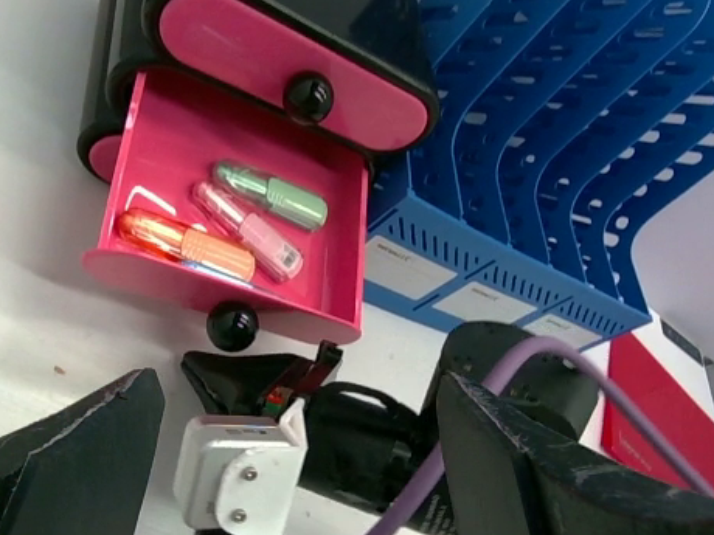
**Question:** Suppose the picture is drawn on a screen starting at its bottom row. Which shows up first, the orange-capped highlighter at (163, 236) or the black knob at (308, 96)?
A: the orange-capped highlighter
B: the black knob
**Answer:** A: the orange-capped highlighter

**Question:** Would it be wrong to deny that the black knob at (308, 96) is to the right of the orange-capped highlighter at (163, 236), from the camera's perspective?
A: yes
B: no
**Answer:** A: yes

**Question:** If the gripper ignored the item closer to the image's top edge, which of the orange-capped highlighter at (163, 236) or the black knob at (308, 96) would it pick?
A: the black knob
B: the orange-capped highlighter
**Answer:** B: the orange-capped highlighter

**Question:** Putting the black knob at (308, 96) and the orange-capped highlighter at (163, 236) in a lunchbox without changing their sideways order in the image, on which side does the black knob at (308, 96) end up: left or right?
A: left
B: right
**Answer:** B: right

